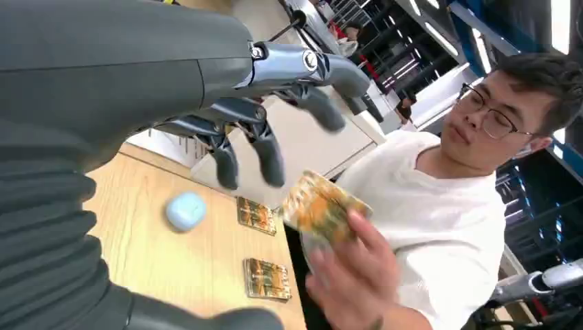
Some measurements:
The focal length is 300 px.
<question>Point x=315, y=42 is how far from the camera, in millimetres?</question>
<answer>442 mm.</answer>
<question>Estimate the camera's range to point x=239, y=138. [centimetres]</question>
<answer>42.7 cm.</answer>
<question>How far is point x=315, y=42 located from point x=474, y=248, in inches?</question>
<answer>15.7 in.</answer>
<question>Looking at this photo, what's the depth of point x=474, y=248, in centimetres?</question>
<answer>46.2 cm.</answer>
